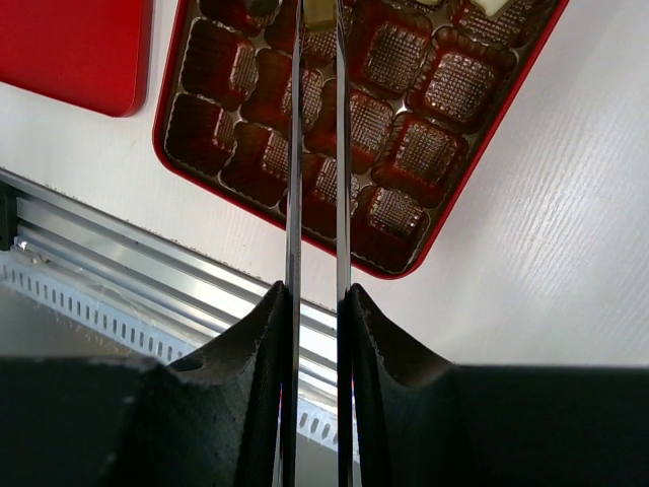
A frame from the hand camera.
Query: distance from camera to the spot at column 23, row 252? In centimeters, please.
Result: 40.2 cm
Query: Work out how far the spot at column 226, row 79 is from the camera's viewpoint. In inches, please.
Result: 10.6 in
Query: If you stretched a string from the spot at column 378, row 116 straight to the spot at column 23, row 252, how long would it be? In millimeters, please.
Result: 386 mm
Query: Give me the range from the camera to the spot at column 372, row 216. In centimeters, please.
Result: 26.6 cm
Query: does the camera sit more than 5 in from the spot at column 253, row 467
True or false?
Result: false
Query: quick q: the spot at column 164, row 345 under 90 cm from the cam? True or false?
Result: true
